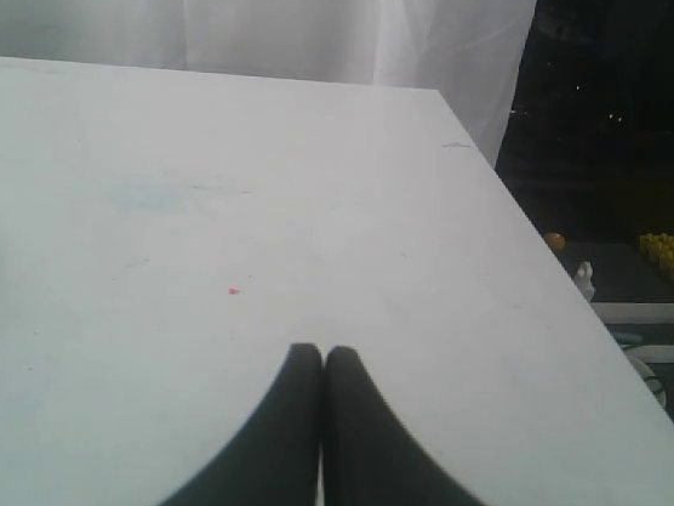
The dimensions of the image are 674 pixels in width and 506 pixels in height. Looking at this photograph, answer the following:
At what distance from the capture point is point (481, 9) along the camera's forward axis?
27.19 inches

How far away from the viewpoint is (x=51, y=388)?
1.031 ft

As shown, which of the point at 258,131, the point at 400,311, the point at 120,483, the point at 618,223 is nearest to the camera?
the point at 120,483

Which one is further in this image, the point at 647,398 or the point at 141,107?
the point at 141,107

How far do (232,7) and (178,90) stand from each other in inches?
4.78

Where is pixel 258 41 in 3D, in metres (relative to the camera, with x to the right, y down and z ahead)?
(-0.094, -0.255, 0.710)

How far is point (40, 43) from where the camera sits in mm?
700

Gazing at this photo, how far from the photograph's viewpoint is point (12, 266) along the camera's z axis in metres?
0.387

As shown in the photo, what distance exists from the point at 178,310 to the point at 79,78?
0.408 metres

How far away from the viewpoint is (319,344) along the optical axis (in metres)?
0.360

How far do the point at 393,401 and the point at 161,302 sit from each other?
155 mm

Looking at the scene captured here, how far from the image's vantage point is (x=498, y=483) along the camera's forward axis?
29.7cm

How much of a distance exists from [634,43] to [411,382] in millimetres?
1840

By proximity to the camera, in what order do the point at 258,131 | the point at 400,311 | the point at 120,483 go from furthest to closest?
the point at 258,131
the point at 400,311
the point at 120,483

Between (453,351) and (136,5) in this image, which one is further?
(136,5)

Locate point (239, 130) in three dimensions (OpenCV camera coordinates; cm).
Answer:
(-9.7, -12.2, 58.6)

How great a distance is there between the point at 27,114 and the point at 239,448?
1.924 feet

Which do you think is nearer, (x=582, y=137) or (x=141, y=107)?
(x=141, y=107)

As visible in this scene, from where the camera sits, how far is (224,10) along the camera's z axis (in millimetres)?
685

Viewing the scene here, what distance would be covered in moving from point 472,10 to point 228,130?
12.93 inches

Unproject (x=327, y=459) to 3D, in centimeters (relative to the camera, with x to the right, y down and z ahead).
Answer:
(-0.1, 3.1, 9.3)

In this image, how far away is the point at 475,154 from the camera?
592 millimetres

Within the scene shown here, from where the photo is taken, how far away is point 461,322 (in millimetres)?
388
